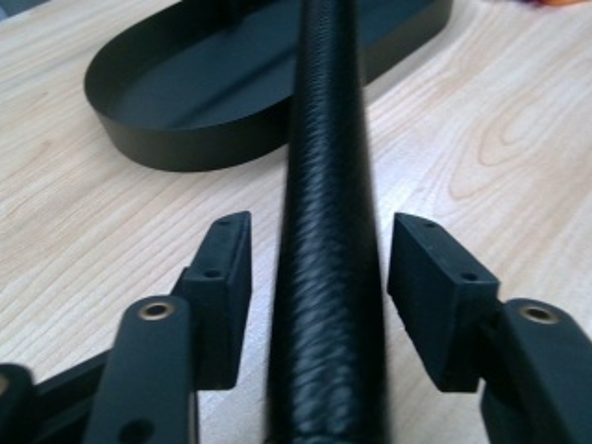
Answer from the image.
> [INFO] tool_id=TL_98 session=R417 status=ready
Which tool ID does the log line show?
The log line shows the tool ID TL_98.
> The bar seen at (326, 230) — depth?
0.091m
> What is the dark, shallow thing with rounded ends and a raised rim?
A tray
> how far past the point at (335, 56) is the point at (156, 191), depth-wise
0.058m
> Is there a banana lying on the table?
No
> The point at (128, 211) and the point at (287, 324): which of them is farther from the lens?
The point at (128, 211)
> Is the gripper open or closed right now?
Open
> camera to the point at (454, 163) distance pls
0.215m
